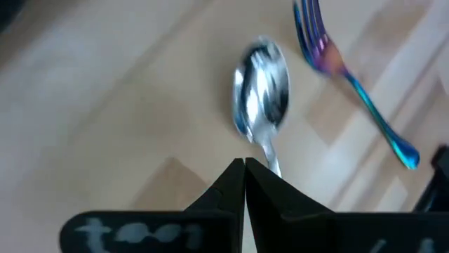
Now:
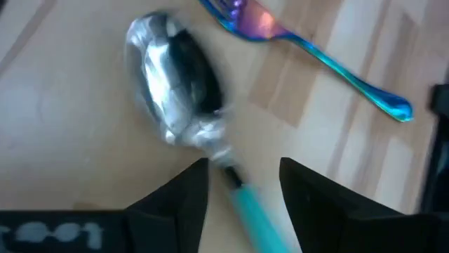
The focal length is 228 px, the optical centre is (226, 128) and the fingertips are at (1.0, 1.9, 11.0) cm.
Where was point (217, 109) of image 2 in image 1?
[278, 122]
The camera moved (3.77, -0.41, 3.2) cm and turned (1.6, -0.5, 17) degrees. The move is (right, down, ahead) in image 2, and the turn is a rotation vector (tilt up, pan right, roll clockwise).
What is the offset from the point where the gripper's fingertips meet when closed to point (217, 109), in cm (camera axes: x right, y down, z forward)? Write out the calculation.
Match in image 1: (278, 122)
Lens distortion: small
Without the rotation = (278, 122) rotated by (-1.6, 0.5, -17) degrees = (277, 113)
Parallax in x = 277 - 217 = 60 px
Pixels from centre = 277 - 226 = 51 px
Depth = (focal length × move right - pixels from centre × move ahead) / parallax = (228 × 3.77 - 51 × 3.2) / 60 = (859.56 - 163.2) / 60 = 696.36 / 60 = 11.6 cm
Right of the camera = (x - centre x) × depth / focal length = (217 - 226) × 11.6 / 228 = -0.5 cm
Down from the camera = (y - centre y) × depth / focal length = (109 - 128) × 11.6 / 228 = -1.0 cm
Offset = (right, down, depth) - fingertips = (-0.5, -1.0, 11.6) - (1.0, 1.9, 11.0) = (-1.5, -2.9, 0.6) cm
If I closed now, would that point be between the fingertips? no
